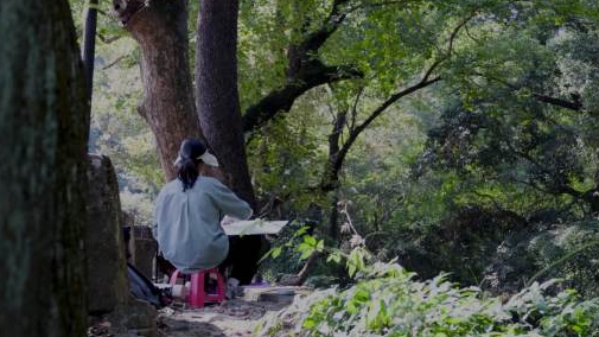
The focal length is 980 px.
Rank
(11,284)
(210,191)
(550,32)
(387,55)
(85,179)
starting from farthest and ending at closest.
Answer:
(550,32), (387,55), (210,191), (85,179), (11,284)

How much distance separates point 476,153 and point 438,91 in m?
3.31

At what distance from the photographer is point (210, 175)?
38.7 ft

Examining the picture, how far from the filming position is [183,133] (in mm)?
11333

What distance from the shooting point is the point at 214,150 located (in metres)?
12.0

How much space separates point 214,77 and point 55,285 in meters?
10.5

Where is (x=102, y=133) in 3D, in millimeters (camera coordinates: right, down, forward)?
(-8191, -1454, 40616)

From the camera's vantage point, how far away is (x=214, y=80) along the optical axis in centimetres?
1210

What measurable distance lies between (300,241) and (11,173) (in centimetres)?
473

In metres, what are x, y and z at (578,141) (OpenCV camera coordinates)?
(5.51, -0.53, 19.53)

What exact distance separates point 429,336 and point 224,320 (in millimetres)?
3322

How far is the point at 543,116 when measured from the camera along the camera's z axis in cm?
2159

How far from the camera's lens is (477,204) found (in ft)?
75.0

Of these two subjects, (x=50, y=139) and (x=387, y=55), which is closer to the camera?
(x=50, y=139)

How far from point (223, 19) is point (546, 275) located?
8.69 meters

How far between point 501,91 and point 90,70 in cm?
1465

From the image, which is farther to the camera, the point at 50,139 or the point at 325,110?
the point at 325,110

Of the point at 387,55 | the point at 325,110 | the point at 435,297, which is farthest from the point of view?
the point at 325,110

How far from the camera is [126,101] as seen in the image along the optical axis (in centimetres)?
2361

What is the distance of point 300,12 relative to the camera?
1729 cm

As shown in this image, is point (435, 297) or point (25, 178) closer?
point (25, 178)

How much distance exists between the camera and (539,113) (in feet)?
70.5

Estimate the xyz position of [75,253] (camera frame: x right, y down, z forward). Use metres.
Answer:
(-0.41, 0.16, 1.79)
